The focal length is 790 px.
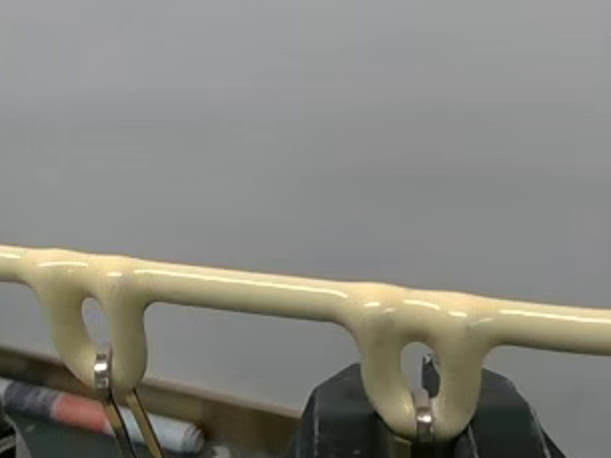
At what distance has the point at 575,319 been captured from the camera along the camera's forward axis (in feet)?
0.245

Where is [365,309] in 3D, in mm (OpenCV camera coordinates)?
(6, 8, 78)

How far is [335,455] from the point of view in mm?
73

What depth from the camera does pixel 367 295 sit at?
7.9cm

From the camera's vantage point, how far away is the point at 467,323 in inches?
2.97

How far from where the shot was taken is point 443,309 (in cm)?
7.6

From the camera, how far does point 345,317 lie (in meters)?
0.079

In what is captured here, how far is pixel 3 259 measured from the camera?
3.66 inches

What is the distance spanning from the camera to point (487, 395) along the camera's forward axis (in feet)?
0.266

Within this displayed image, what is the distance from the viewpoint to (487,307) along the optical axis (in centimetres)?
7.6
